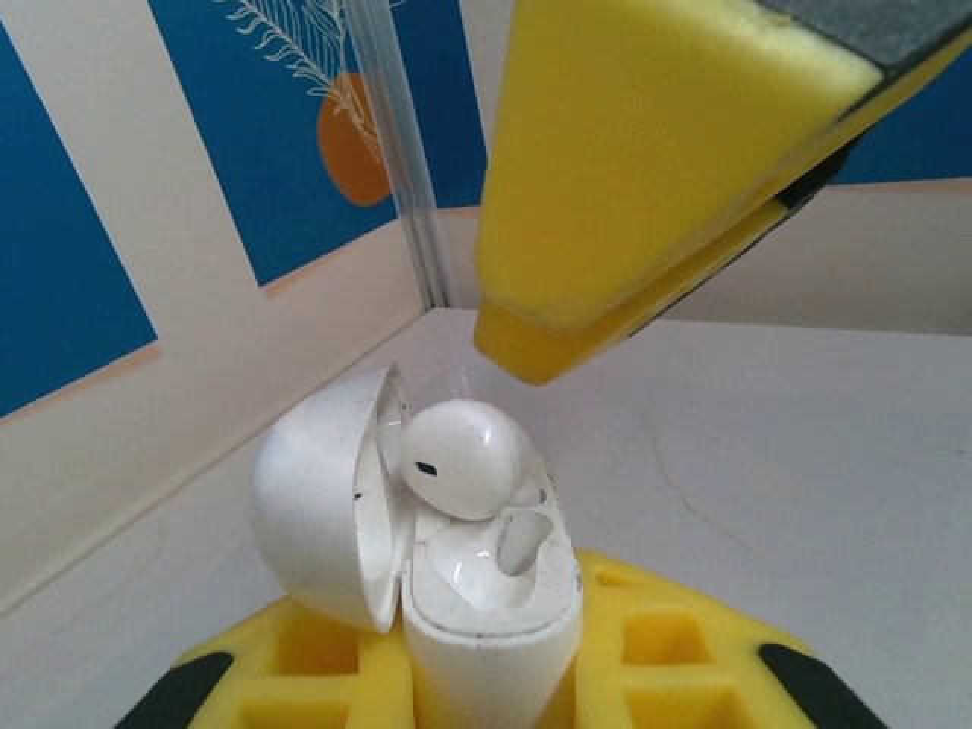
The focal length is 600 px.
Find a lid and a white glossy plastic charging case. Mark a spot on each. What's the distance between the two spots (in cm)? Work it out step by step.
Lid: at (331, 501), depth ≈ 5.9 cm
White glossy plastic charging case: at (491, 588), depth ≈ 6.5 cm
Gap across the image ≈ 1.9 cm
Depth gap = 6.5 − 5.9 = 0.6 cm
Distance = √(gap across the image² + depth gap²) = √(1.9² + 0.6²) = 2.0 cm
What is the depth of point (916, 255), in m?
0.570
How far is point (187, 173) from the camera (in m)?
0.575
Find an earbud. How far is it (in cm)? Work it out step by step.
Position in the image: (467, 454)
Edges: (430, 503), (497, 409)
Size in pixels = √((497 − 430)² + (503 − 409)²) = 115 px
True size ≈ 1.4 cm
Distance = focal length × true size / size in pixels = 600 × 1.4 / 115 = 7.3 cm
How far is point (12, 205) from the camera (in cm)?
46.1
